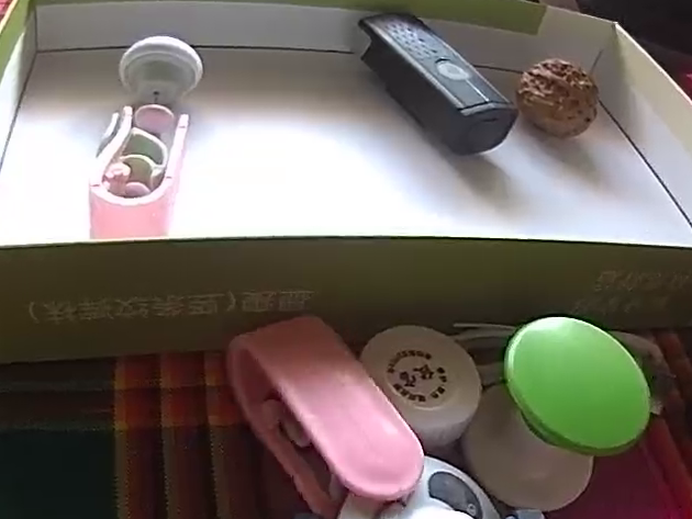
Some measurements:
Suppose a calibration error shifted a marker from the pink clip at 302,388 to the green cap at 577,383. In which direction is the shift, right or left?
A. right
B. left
A.
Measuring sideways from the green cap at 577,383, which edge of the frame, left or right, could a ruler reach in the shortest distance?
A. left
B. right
B.
